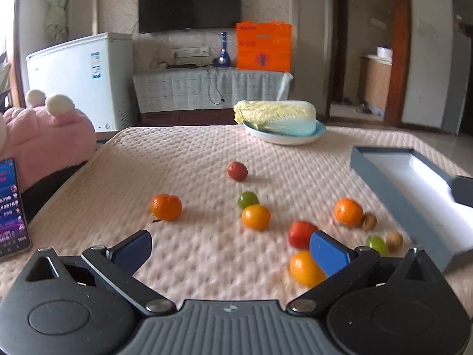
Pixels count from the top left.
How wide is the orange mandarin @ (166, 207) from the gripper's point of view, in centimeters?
4.2 centimeters
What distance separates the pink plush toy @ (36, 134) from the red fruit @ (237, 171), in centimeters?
36.7 centimeters
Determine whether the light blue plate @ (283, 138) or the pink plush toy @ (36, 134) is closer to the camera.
the pink plush toy
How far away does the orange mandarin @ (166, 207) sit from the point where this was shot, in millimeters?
295 millimeters
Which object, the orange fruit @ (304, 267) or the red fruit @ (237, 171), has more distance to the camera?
the red fruit
